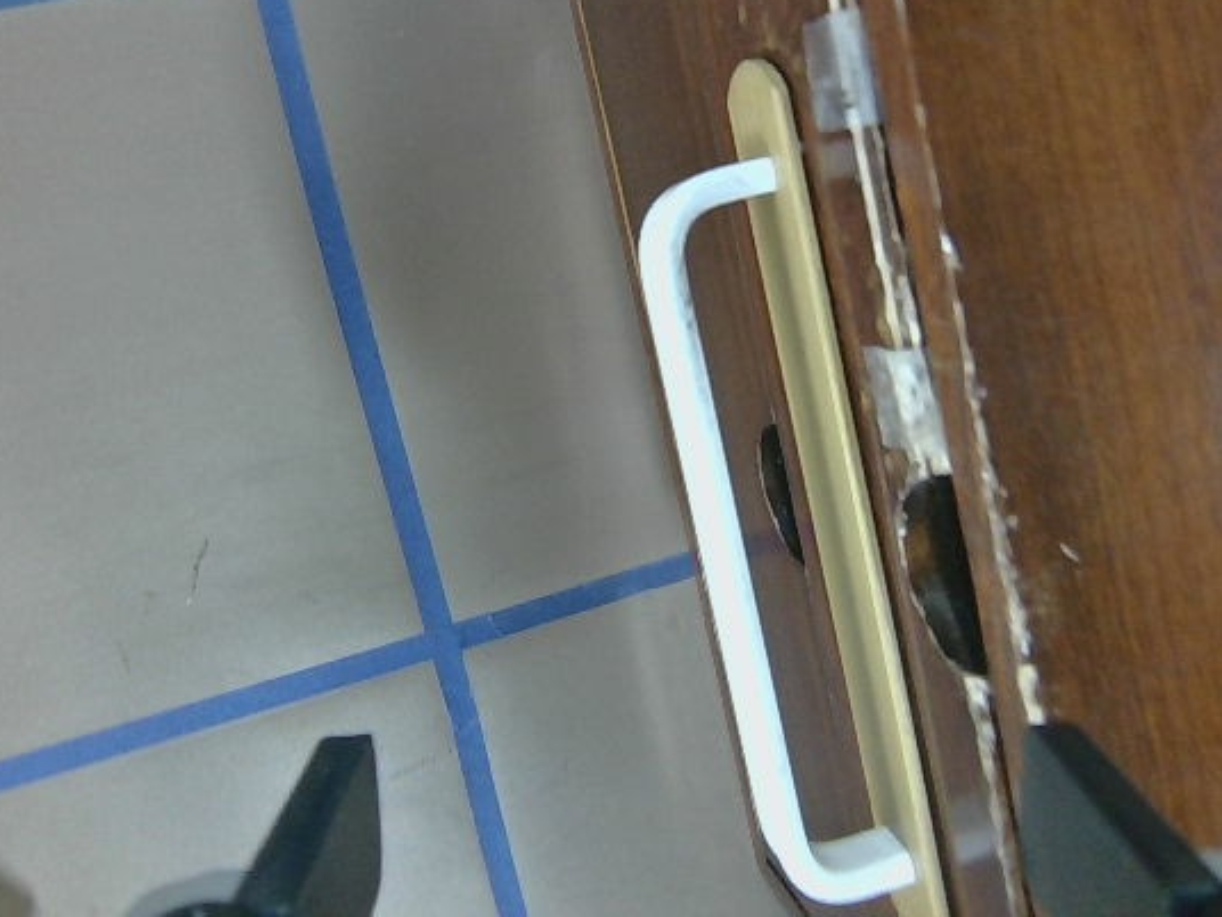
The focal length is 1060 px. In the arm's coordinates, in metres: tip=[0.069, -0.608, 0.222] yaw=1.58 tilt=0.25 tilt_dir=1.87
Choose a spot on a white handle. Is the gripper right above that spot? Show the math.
White handle: at (865, 865)
Spot straight below the gripper: (500, 513)
Offset right in the image: about 0.060 m
Offset up in the image: about -0.059 m
Image right, in the arm's axes = (cos(yaw), sin(yaw)) = (cos(1.58), sin(1.58)) = (-0.009, 1.000)
Image up, in the arm's axes = (-sin(yaw), cos(yaw)) = (-1.000, -0.009)
Move = offset right * image right + offset up * image up = 0.060 * (-0.009, 1.000) + (-0.059) * (-1.000, -0.009) = (0.058, 0.061) m
New position = tip + move = (0.069, -0.608) + (0.058, 0.061) = (0.127, -0.547) m
Distance to move = sqrt(0.058^2 + 0.061^2) = 0.084 m
Lined up (within 0.02 m)? 0.084 >= 0.02, so no
